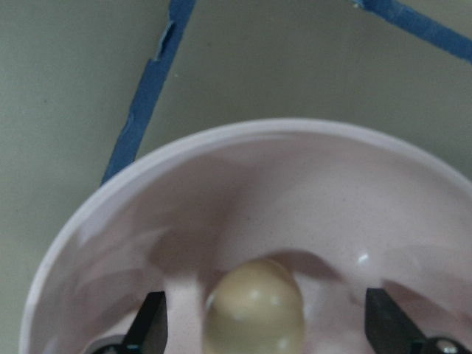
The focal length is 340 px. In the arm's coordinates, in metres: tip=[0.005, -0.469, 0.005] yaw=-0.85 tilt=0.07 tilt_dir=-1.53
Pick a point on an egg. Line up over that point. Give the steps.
Egg: at (254, 306)
Going straight down, the gripper lands at: (264, 300)
Error right in the picture ≈ -0.006 m
Error up in the picture ≈ 0.007 m
Picture right, in the arm's axes = (cos(yaw), sin(yaw)) = (cos(-0.85), sin(-0.85)) = (0.660, -0.751)
Picture up, in the arm's axes = (-sin(yaw), cos(yaw)) = (0.751, 0.660)
Move = error right × picture right + error up × picture up = -0.006 × (0.660, -0.751) + 0.007 × (0.751, 0.660) = (0.001, 0.009) m
New position = tip + move = (0.005, -0.469) + (0.001, 0.009) = (0.006, -0.460) m
Distance to move = √(0.001² + 0.009²) = 0.009 m
Lined up to begin with (within 0.02 m)? 0.009 < 0.02, so yes
